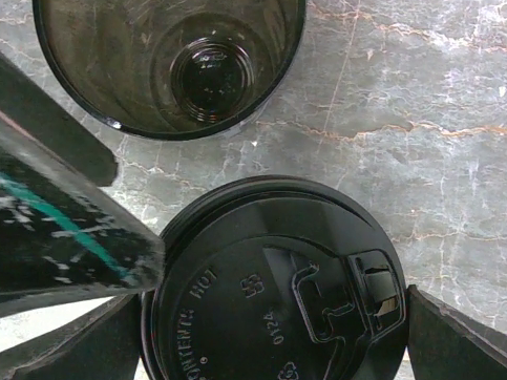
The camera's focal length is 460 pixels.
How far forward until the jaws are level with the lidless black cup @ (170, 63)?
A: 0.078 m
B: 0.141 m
B
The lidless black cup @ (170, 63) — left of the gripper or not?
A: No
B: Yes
B
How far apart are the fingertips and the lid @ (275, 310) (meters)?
0.013 m.
